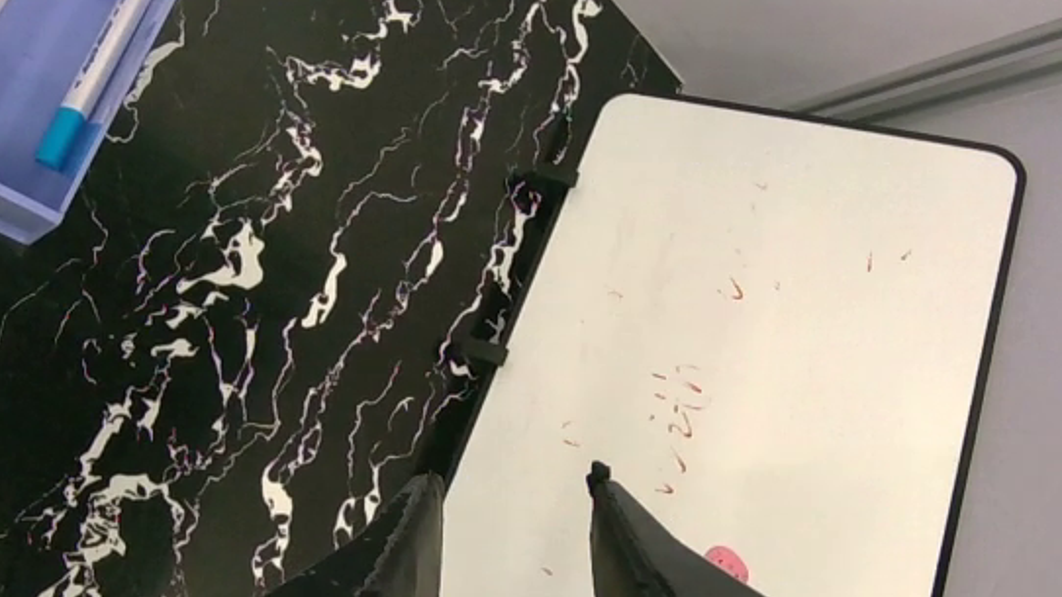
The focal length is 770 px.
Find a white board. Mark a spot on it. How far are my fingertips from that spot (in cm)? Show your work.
Where the fingertips would meet: at (511, 490), depth ≈ 14.9 cm
White board: at (769, 284), depth ≈ 50.9 cm
Ahead = object depth − fingertip depth = 50.9 − 14.9 = 36.0 cm
Right of the fingertips ≈ 16.6 cm
Down from the fingertips ≈ -8.9 cm
Straight-line distance = √(ahead² + right² + down²) = √(36.0² + 16.6² + (-8.9)²) = 40.6 cm
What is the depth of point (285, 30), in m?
0.458
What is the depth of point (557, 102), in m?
0.593
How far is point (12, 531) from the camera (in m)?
0.373
